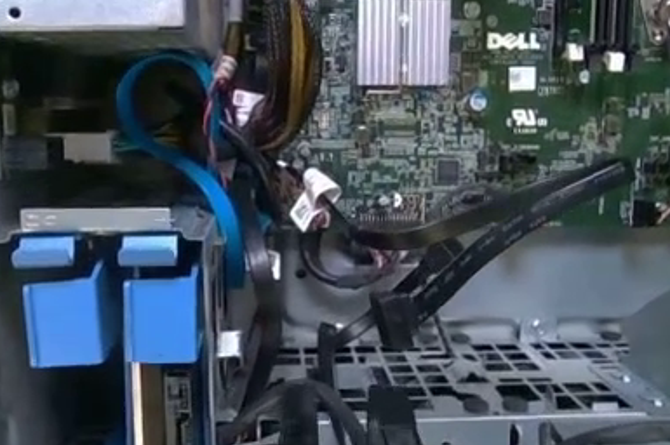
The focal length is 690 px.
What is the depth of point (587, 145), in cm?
34.0
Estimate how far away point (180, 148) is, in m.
0.27
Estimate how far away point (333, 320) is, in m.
0.36
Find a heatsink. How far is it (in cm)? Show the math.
Position in the image: (404, 39)
Endpoints: (357, 38), (449, 38)
Span in the image = 449 - 357 = 92 px
Real span: about 4.3 cm
Depth = focal length * real span / span in the image = 690 * 4.3 / 92 = 32.2 cm
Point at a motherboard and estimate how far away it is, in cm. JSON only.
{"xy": [427, 150], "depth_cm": 33.7}
